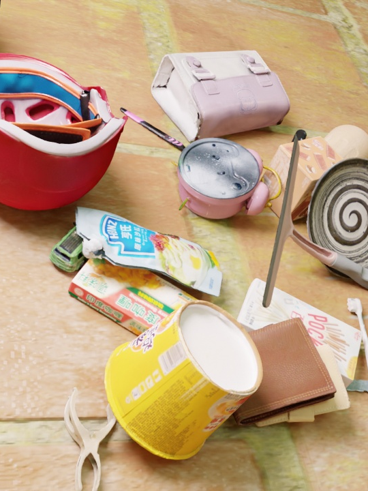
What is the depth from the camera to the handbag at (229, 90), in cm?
104.4
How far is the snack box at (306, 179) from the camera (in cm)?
95.2
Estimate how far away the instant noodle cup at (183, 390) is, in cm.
63.7
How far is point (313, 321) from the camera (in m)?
0.783
